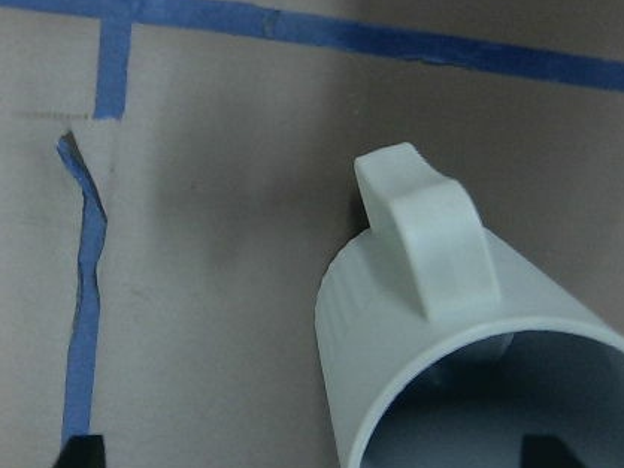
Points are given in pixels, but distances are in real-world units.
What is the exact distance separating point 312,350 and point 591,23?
14.6 cm

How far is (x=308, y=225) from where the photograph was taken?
0.242 metres

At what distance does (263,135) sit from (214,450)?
0.124 m

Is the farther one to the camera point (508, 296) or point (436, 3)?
point (436, 3)

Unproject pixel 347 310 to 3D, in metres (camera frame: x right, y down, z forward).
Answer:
(0.010, 0.022, 0.205)

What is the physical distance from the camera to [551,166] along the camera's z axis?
245 mm

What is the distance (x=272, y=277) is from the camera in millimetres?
247

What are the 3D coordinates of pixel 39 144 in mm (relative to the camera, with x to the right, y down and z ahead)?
(-91, -30, 224)

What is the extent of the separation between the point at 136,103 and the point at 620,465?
6.97 inches

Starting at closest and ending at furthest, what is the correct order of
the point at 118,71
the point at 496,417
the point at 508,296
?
the point at 508,296 < the point at 118,71 < the point at 496,417

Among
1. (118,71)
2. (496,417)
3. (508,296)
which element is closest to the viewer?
(508,296)

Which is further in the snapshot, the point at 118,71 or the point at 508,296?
the point at 118,71

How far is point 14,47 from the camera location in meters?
0.213

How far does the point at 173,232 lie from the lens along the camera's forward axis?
238 millimetres

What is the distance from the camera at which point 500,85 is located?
0.769 feet

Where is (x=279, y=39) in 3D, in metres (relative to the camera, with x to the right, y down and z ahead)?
(-0.010, -0.063, 0.222)

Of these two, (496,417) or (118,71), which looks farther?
(496,417)

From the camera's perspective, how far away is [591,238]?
25.5 cm

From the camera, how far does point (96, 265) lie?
0.784 feet

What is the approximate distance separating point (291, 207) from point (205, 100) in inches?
1.85

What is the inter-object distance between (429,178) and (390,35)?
7.1 cm

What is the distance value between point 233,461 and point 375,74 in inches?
6.09

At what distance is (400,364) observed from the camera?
16.3cm
